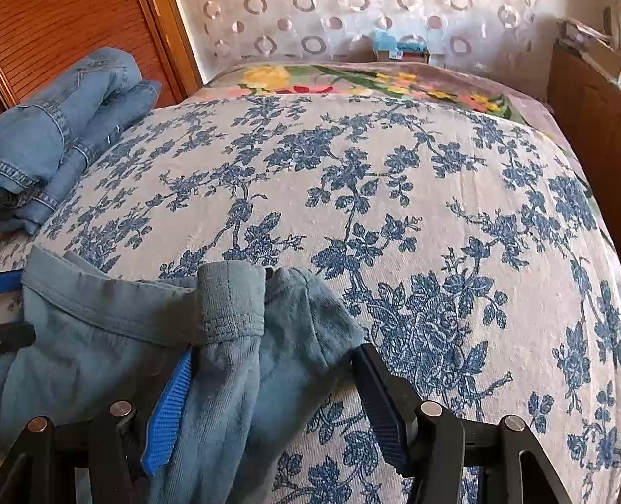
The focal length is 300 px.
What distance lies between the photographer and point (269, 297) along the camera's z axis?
0.404 ft

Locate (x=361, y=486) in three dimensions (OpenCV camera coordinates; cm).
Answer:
(2.3, 9.2, 9.4)

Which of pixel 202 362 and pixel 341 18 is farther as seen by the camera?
pixel 341 18

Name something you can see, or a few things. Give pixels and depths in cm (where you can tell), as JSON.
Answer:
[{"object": "cuff", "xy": [231, 301], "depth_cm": 11.1}, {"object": "flowered blanket", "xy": [377, 79], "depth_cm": 100.9}, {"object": "wooden wardrobe", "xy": [7, 34]}]

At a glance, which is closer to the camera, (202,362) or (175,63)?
(202,362)

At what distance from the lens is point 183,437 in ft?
0.28

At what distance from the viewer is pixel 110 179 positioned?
257 millimetres

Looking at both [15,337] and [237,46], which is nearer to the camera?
[15,337]

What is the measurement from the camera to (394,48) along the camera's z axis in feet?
4.82

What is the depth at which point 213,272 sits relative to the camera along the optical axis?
11.5 cm

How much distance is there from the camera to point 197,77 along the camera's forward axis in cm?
184.9

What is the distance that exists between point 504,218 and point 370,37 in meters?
1.93

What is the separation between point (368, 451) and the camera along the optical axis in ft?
0.34

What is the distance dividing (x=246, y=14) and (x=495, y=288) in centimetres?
220.8

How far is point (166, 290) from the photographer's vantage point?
134 mm

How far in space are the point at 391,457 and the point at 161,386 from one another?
0.237 ft

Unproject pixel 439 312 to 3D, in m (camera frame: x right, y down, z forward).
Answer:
(0.064, 0.028, 0.139)

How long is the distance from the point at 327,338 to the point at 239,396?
0.133 ft
